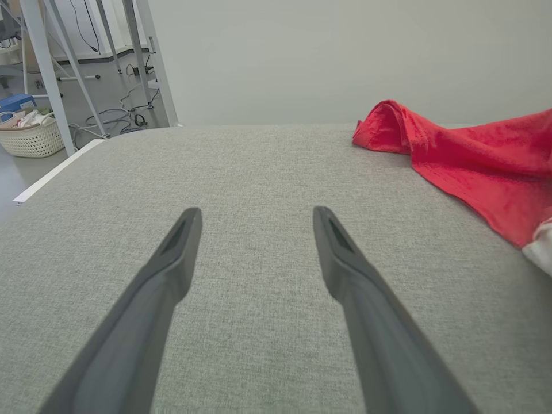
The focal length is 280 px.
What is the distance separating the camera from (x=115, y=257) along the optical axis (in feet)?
0.741

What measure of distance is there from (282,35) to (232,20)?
107mm

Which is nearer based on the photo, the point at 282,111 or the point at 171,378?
the point at 171,378

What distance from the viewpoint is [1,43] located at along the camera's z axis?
178.0 cm

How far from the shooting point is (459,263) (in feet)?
0.706

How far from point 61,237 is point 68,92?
2242 millimetres

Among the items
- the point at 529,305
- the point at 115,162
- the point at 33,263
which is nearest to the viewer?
the point at 529,305

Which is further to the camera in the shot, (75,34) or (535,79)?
(75,34)

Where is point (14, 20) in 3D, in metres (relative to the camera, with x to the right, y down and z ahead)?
(-1.797, -1.290, 1.633)

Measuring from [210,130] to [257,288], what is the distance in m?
0.302

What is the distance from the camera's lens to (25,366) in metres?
0.164

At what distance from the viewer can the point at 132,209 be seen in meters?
0.272

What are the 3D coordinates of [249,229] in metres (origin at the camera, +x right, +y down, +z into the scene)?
(-0.024, 0.019, 0.245)

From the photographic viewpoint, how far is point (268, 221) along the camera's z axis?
0.251 metres

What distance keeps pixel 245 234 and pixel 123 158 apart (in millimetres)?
238

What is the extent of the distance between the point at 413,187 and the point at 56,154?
1.407m

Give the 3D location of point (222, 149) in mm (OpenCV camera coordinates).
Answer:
(-70, -75, 359)

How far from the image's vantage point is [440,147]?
11.25 inches

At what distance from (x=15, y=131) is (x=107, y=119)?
0.466 meters

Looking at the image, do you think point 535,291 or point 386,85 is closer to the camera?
point 535,291

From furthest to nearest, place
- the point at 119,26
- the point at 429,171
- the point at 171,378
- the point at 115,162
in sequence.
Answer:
the point at 119,26, the point at 115,162, the point at 429,171, the point at 171,378

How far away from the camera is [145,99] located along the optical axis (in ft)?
5.367

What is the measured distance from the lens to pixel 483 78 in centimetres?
55.7
